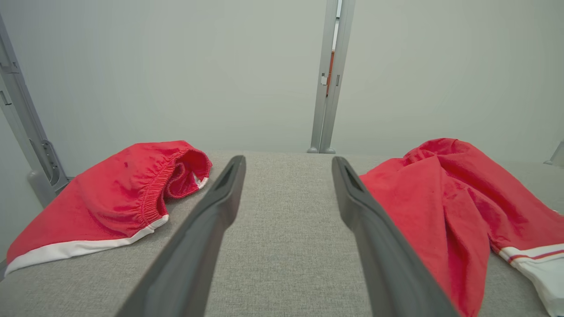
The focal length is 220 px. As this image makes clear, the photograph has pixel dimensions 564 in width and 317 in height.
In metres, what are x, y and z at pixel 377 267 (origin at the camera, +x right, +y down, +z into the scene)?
(0.027, 0.033, 0.061)

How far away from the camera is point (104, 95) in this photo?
70.0 centimetres

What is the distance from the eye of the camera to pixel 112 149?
0.78 m

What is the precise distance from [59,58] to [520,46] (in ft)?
4.81

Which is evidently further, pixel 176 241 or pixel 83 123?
pixel 83 123

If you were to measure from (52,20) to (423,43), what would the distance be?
1116mm

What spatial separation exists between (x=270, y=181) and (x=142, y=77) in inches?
23.61

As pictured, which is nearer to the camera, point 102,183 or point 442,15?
point 102,183

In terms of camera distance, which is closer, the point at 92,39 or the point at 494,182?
the point at 494,182

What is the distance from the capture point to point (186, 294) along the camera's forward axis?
5.4 cm

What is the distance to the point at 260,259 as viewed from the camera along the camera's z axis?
0.766 feet

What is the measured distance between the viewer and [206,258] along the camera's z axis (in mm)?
64

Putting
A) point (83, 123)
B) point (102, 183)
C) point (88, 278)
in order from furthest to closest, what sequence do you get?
point (83, 123), point (102, 183), point (88, 278)

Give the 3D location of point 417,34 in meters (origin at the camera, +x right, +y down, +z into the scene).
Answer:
(0.408, -0.349, 0.639)

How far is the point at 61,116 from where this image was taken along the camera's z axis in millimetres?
724

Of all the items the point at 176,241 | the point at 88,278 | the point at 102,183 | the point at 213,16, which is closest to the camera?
the point at 176,241

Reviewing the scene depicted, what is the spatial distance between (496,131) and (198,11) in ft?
3.61

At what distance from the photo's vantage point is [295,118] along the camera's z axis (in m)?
0.75

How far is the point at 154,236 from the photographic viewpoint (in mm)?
255

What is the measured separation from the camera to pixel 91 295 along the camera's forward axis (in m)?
0.19

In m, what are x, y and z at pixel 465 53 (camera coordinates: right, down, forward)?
(0.579, -0.306, 0.661)

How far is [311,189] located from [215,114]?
514 mm

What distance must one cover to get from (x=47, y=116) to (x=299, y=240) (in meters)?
1.00
